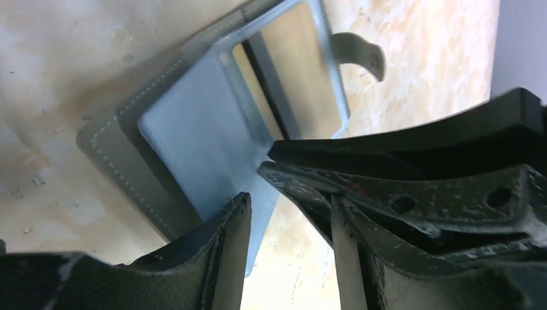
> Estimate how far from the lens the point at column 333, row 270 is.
~27.9 cm
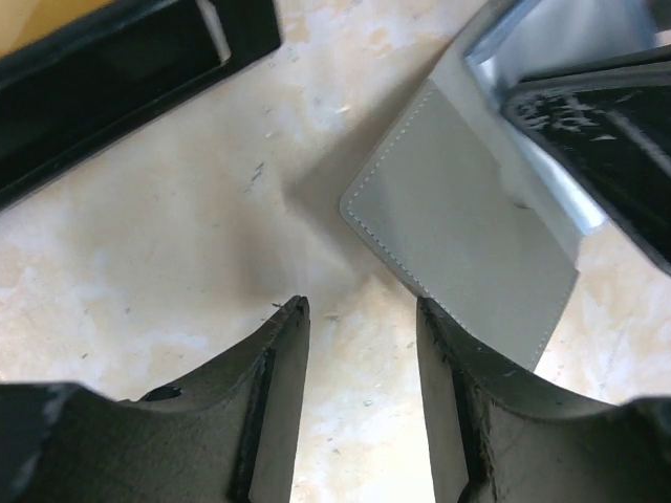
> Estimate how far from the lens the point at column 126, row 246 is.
~13.9 cm
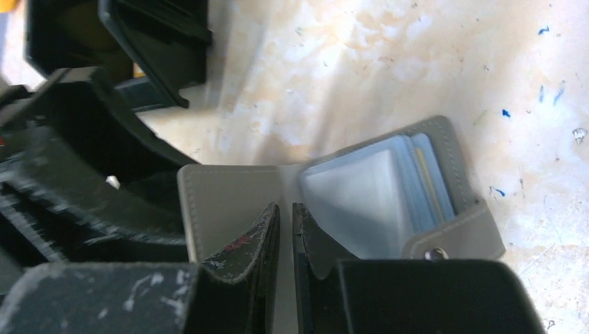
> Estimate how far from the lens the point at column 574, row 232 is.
~11.6 cm
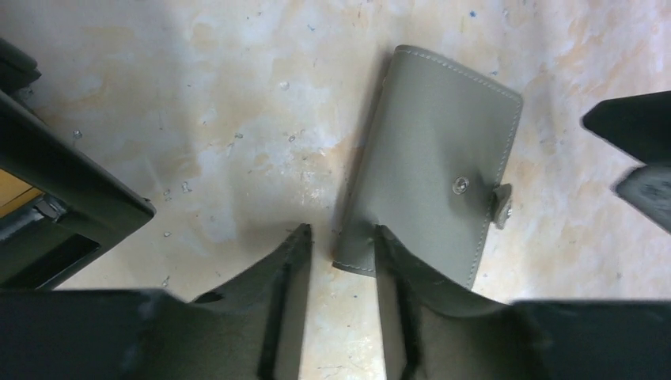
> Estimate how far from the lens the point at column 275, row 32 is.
~13.9 cm
